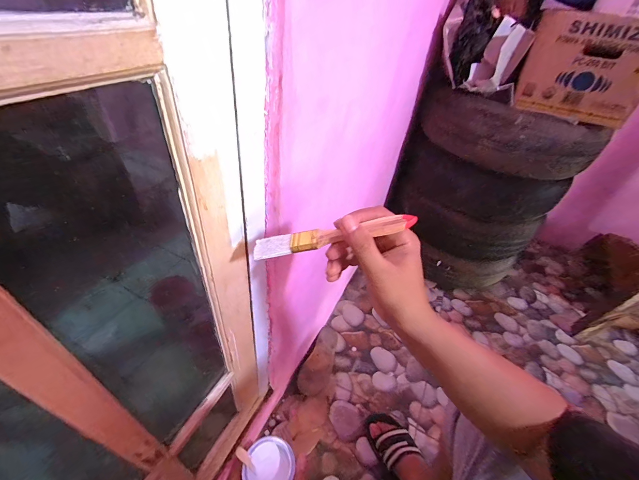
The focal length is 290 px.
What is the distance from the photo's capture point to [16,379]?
17.6 cm

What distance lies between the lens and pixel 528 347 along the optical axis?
3.449ft

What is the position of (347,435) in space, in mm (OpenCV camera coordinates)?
(78, 540, 795)

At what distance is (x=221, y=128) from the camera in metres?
0.244

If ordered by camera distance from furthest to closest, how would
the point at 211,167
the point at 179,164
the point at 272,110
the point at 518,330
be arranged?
1. the point at 518,330
2. the point at 272,110
3. the point at 211,167
4. the point at 179,164

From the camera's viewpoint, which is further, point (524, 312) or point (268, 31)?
point (524, 312)

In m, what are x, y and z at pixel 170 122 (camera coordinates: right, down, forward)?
(-0.105, -0.083, 0.204)

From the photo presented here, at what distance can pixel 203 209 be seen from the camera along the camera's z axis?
263 mm

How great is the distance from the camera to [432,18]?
748 millimetres

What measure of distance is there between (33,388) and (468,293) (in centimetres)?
131.3

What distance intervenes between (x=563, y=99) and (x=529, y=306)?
84.4cm

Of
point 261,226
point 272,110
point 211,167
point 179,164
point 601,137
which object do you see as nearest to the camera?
point 179,164

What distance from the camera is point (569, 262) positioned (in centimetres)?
146.3

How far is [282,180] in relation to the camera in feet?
1.122

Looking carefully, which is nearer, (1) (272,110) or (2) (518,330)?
(1) (272,110)

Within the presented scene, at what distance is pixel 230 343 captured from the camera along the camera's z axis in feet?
1.414

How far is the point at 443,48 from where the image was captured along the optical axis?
33.48 inches

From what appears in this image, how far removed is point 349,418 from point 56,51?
36.71 inches

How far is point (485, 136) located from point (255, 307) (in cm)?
85.7

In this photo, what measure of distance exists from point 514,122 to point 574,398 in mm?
947

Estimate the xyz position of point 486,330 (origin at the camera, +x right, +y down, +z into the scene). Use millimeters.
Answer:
(626, 339, 1081)

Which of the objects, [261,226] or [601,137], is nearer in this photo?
[261,226]

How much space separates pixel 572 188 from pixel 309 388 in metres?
1.097
